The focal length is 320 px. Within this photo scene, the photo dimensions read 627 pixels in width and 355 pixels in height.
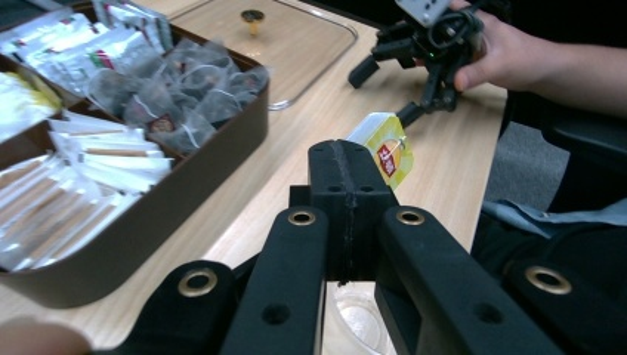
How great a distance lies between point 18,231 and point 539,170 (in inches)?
53.85

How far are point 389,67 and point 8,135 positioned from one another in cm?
42.1

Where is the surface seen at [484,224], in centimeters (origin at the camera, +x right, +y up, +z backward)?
(21.9, -5.9, -41.0)

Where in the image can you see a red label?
(385,148)

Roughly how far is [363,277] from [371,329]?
0.536 ft

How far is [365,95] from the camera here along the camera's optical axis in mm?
404

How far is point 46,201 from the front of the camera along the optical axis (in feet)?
0.689

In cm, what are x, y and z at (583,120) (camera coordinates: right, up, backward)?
(30.8, 6.5, -36.4)

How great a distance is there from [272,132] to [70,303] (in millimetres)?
222

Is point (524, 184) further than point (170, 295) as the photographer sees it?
Yes

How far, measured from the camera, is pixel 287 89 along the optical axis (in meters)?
0.393

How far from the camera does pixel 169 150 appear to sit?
0.801ft

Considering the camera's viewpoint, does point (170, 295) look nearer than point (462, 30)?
Yes

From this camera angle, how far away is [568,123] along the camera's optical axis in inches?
14.30

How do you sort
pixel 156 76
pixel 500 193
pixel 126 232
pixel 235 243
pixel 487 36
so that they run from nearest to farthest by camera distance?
pixel 126 232 → pixel 235 243 → pixel 156 76 → pixel 487 36 → pixel 500 193

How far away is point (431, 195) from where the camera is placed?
12.39 inches

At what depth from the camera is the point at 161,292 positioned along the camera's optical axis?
0.193 feet

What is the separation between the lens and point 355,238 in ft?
0.293
